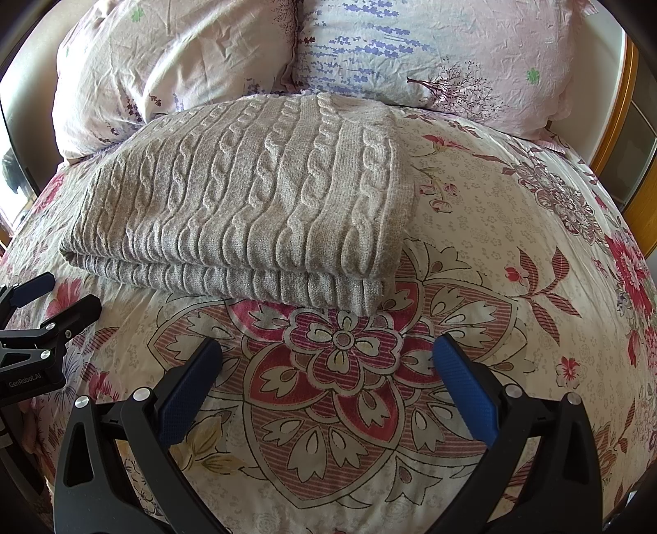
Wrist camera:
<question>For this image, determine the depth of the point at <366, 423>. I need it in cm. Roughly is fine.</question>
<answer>9 cm.</answer>
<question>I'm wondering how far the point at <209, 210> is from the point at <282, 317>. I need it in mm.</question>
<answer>66 mm.</answer>
